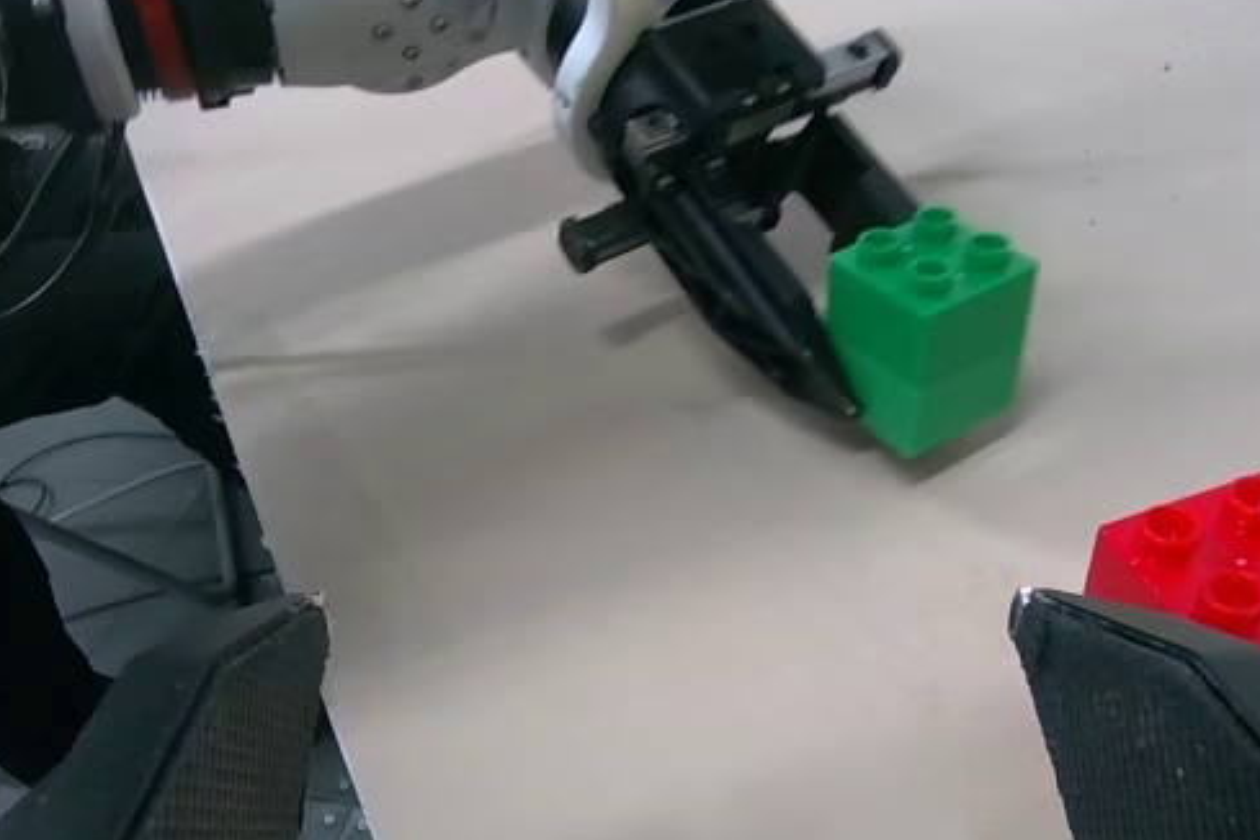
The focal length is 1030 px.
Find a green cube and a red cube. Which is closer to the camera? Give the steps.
Green cube: pixel (928, 295), depth ≈ 20.4 cm
Red cube: pixel (1232, 557), depth ≈ 16.5 cm
Depths: 16.5 < 20.4
Answer: red cube
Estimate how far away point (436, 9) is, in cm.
27.1
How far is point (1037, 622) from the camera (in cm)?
9.8
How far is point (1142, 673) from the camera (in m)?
0.080
